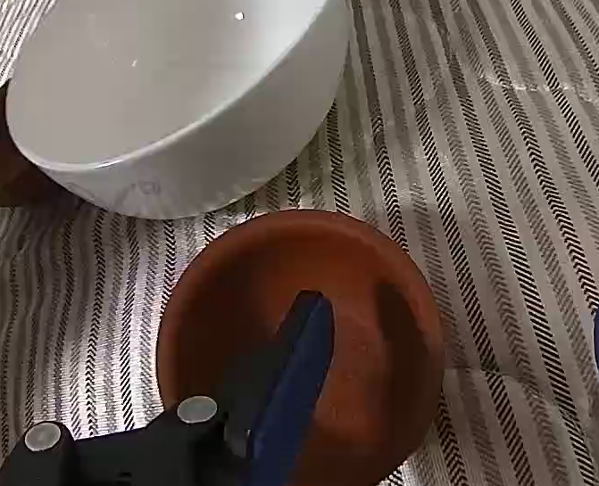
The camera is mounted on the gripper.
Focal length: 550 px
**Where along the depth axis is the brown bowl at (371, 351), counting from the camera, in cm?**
Approx. 13.4 centimetres

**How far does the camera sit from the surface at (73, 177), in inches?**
Approx. 5.6 inches

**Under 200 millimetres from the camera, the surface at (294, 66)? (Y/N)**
Y

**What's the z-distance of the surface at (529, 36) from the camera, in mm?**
Approx. 184 millimetres

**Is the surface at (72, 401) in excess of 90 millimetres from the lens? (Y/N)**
Y

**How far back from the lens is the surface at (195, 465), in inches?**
Approx. 3.0 inches

